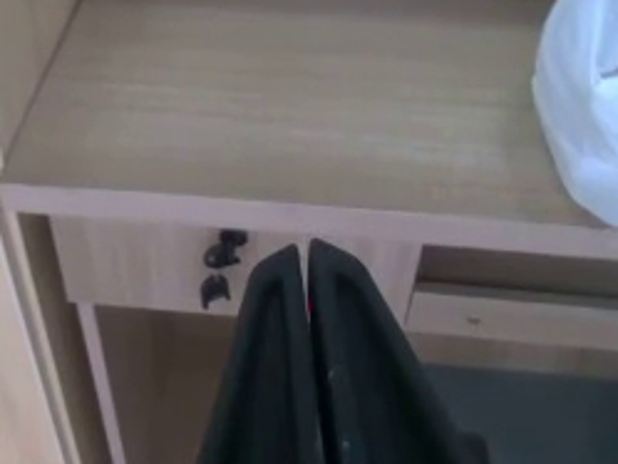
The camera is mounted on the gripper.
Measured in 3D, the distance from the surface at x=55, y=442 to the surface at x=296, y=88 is 43cm.
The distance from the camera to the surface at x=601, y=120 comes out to 56cm.
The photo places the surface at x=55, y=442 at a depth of 81cm.
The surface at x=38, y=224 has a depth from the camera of 65cm.
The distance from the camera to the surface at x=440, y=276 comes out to 68cm.
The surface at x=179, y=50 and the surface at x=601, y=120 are 35cm apart.
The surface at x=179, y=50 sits 71cm from the camera.
